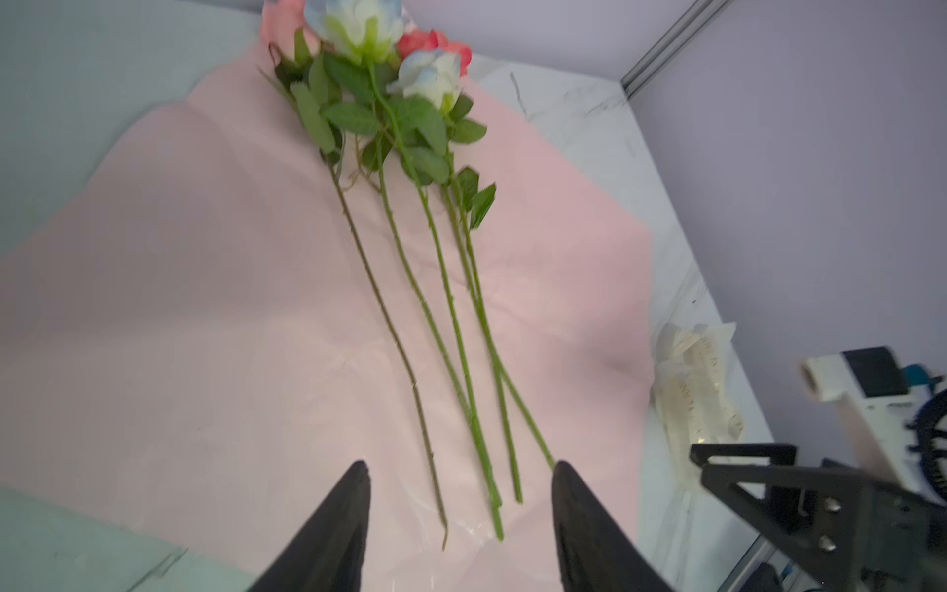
- After spinning the image a full circle, would the wrapping paper located at (x=202, y=373) lie left or right of centre?
- Left.
- Which border of the frame, left or right, lies furthest from the wrapping paper located at (x=202, y=373)?
- Right.
